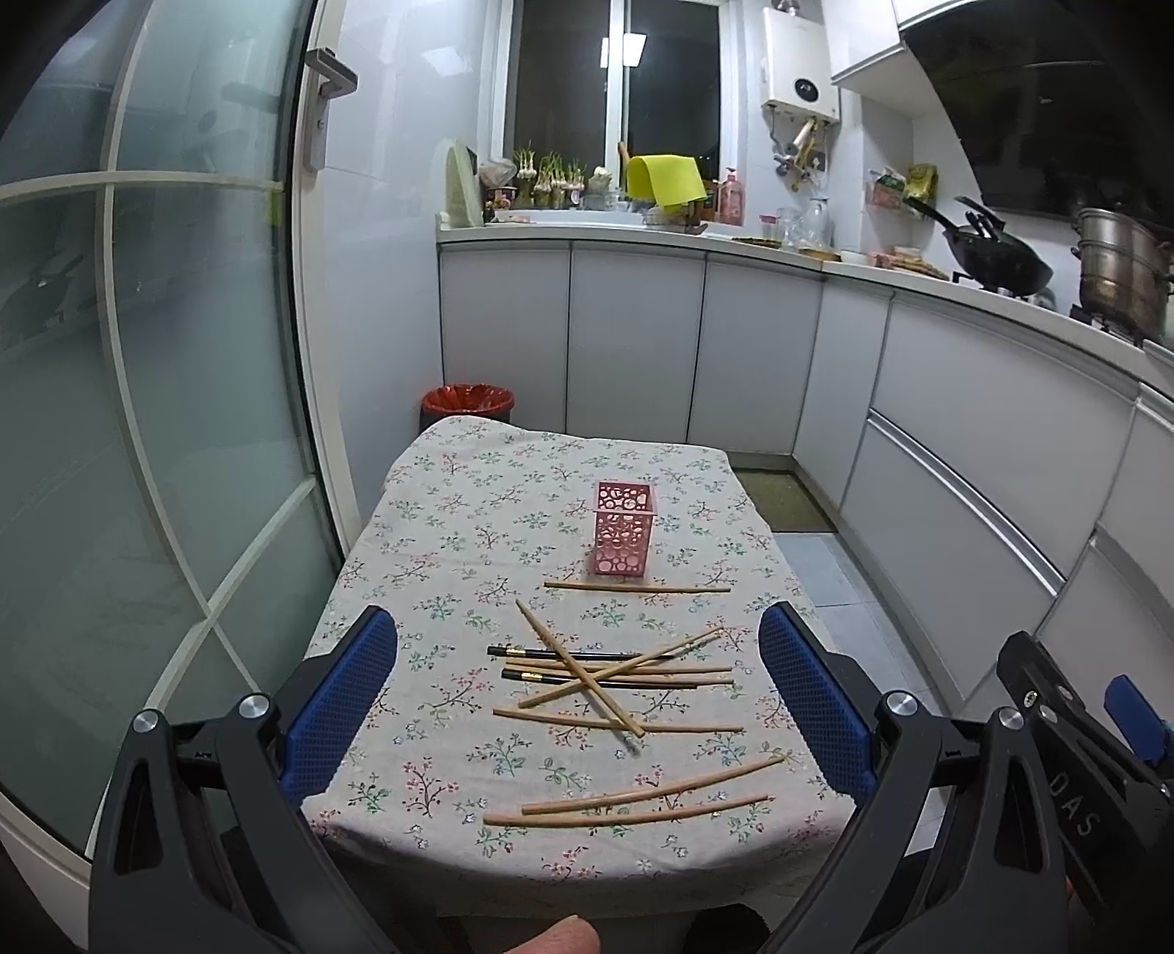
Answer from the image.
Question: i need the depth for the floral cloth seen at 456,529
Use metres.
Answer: 0.641 m

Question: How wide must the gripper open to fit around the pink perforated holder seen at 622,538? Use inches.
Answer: 2.7 in

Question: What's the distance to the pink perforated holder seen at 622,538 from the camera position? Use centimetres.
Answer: 54.5 cm

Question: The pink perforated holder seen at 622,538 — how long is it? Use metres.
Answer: 0.124 m

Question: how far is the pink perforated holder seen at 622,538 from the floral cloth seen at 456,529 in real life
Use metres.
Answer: 0.251 m

